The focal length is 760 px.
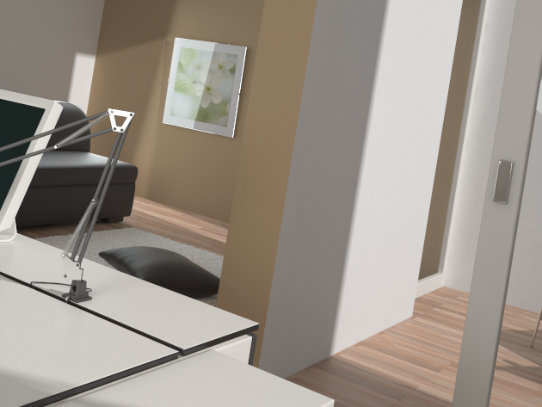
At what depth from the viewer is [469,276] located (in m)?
5.75

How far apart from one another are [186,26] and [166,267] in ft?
11.1

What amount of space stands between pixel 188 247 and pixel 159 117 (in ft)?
6.79

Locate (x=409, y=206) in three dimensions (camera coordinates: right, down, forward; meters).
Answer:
(0.80, 0.01, 4.47)

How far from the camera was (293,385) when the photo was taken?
1610 mm

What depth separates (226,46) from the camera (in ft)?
21.9

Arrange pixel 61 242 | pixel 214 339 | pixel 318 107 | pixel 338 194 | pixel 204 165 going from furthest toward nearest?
pixel 204 165, pixel 61 242, pixel 338 194, pixel 318 107, pixel 214 339

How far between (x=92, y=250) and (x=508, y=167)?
9.67 feet

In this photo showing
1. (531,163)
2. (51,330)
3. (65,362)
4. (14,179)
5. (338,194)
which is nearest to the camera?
(65,362)

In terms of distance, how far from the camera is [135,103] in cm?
728

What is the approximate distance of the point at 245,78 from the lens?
663cm

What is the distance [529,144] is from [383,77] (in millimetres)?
1132

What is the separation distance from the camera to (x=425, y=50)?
4.20m

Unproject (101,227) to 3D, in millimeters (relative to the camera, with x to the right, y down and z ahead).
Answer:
(-1275, 180, 5753)

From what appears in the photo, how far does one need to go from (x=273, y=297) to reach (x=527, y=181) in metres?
1.12

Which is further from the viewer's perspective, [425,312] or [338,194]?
[425,312]

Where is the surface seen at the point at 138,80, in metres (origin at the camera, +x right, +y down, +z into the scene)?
(-1.30, -1.19, 7.25)

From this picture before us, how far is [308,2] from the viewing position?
306 centimetres

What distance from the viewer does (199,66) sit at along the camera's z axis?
684 cm

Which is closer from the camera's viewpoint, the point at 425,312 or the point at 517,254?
the point at 517,254

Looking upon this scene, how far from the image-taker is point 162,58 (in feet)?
23.3

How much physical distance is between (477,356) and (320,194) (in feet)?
3.10

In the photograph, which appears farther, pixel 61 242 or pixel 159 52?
pixel 159 52
